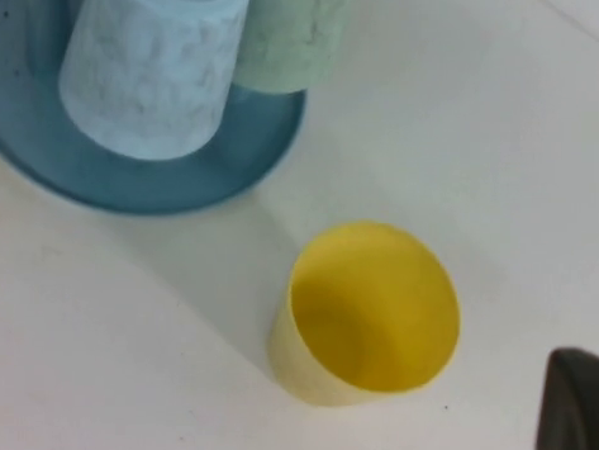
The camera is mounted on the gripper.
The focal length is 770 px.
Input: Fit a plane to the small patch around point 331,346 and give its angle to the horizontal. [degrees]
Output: Approximately 4°
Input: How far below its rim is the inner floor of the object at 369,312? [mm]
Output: Approximately 84 mm
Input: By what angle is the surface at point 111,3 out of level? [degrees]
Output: Approximately 76°
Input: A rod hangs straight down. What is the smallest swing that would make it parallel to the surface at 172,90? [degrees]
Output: Approximately 11°
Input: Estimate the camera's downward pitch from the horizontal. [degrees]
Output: Approximately 61°
